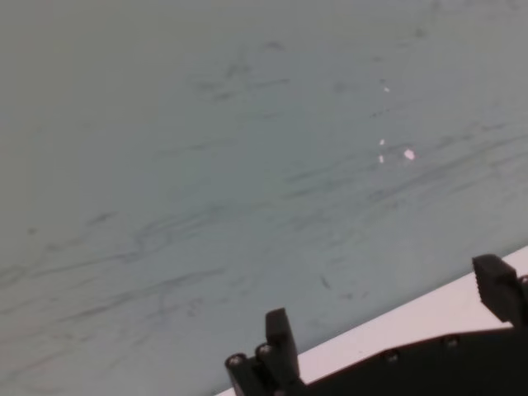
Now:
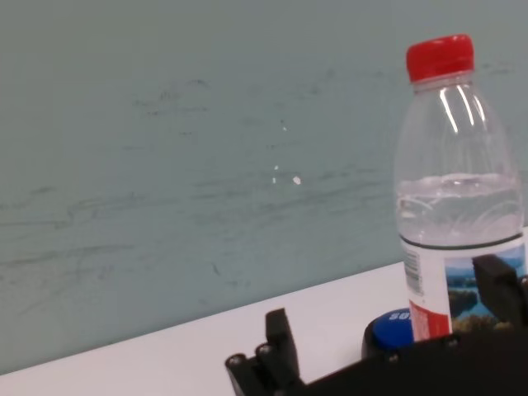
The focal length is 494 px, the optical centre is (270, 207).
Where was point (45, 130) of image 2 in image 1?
[91, 141]
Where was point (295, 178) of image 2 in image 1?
[407, 152]
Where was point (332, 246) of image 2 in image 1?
[461, 230]
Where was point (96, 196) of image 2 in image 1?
[166, 215]
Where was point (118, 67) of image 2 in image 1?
[169, 42]
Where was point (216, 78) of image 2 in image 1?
[294, 37]
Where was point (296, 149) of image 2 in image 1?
[404, 114]
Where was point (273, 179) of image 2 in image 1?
[380, 158]
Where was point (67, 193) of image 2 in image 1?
[131, 217]
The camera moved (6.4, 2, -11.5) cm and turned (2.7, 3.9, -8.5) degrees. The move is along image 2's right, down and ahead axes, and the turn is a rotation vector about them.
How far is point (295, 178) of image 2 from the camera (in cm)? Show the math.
Same point in image 1: (407, 152)
Lens distortion: small
Corrected for the turn = (407, 152) rotated by (-2.7, -3.9, 8.5) degrees = (376, 194)
Shift in x = 376 - 295 = 81 px
Pixels from centre = 376 - 270 = 106 px
Depth = (focal length × move right - pixels from centre × move ahead) / shift = (494 × 6.4 - 106 × (-11.5)) / 81 = (3161.6 - (-1219)) / 81 = 4380.6 / 81 = 54.1 cm
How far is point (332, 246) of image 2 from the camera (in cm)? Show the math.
Same point in image 1: (461, 230)
Lens distortion: small
Corrected for the turn = (461, 230) rotated by (-2.7, -3.9, 8.5) degrees = (417, 278)
Shift in x = 417 - 332 = 85 px
Pixels from centre = 417 - 270 = 147 px
Depth = (focal length × move right - pixels from centre × move ahead) / shift = (494 × 6.4 - 147 × (-11.5)) / 85 = (3161.6 - (-1690.5)) / 85 = 4852.1 / 85 = 57.1 cm
